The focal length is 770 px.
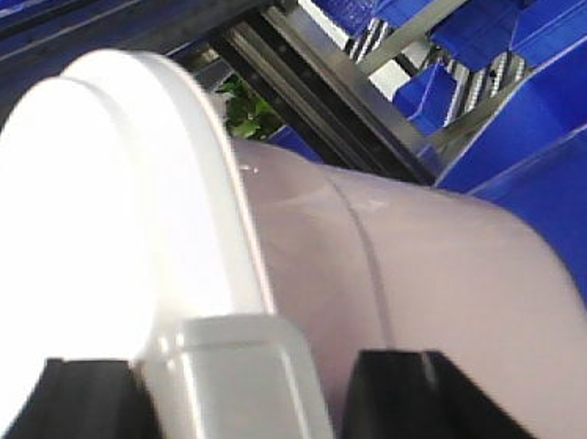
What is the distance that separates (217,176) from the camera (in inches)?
4.72

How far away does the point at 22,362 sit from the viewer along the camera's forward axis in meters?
0.145

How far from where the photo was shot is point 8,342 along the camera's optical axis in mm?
150

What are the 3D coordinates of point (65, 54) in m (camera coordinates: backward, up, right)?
(-0.609, 0.133, -0.183)

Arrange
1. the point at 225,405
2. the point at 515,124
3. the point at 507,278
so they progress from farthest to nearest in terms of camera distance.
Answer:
the point at 515,124 > the point at 507,278 > the point at 225,405

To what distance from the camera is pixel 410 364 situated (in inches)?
4.23

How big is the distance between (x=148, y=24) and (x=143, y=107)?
0.619 m

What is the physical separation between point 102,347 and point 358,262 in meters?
0.056

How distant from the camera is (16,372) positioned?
14.5 cm

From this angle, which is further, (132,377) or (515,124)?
(515,124)

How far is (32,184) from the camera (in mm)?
151

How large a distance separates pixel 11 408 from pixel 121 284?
43mm

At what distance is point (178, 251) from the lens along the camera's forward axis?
113 millimetres

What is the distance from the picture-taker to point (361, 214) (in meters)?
0.162

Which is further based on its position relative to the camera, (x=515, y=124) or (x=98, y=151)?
(x=515, y=124)

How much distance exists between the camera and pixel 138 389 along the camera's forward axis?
4.03 inches

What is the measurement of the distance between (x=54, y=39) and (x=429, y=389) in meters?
0.560

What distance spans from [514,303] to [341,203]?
0.045 meters

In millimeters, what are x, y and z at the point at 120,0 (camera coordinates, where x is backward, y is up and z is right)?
(-674, 194, -153)

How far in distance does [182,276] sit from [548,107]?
1001 millimetres

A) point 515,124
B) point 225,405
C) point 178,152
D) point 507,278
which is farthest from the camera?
point 515,124

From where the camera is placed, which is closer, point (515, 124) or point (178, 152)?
point (178, 152)

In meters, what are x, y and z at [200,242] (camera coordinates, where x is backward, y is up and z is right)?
(-0.112, -0.003, -0.014)
